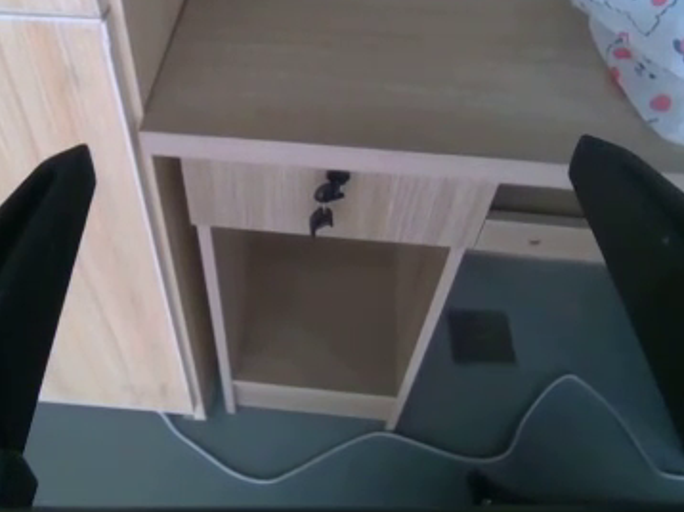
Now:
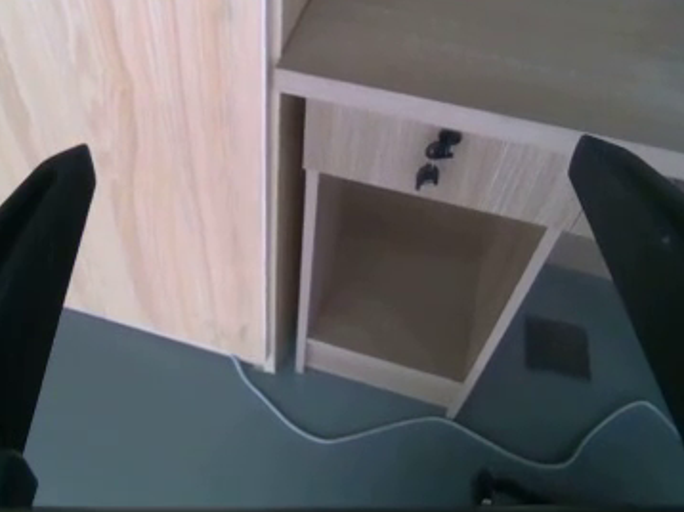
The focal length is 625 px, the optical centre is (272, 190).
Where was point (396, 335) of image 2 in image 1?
[323, 359]
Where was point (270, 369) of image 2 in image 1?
[200, 417]
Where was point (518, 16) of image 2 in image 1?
[390, 34]
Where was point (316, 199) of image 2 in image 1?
[212, 252]
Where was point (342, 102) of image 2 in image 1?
[219, 157]
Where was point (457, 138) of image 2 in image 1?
[346, 177]
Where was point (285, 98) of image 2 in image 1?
[158, 160]
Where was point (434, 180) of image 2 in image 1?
[329, 221]
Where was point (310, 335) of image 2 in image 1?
[235, 377]
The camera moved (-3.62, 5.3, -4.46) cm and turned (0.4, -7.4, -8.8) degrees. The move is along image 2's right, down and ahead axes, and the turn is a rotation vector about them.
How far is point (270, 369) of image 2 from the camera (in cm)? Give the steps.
Match in image 1: (200, 417)
Lens distortion: small
With the camera's turn undone = (200, 417) rotated by (-0.4, 7.4, 8.8) degrees = (247, 412)
Parallax in y = 412 - 369 = 43 px
Pixels from centre = 412 - 190 = 222 px
Depth = (focal length * move down - pixels from centre * move ahead) / parallax = (625 * 5.3 - 222 * (-4.46)) / 43 = (3312.5 - (-990.12)) / 43 = 4302.62 / 43 = 100.1 cm
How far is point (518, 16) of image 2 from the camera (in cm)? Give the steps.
Match in image 1: (390, 34)
Lens distortion: small
With the camera's turn undone = (390, 34) rotated by (-0.4, 7.4, 8.8) degrees = (499, 60)
Parallax in y = 60 - 16 = 44 px
Pixels from centre = 60 - 190 = -130 px
Depth = (focal length * move down - pixels from centre * move ahead) / parallax = (625 * 5.3 - (-130) * (-4.46)) / 44 = (3312.5 - 579.8) / 44 = 2732.7 / 44 = 62.1 cm
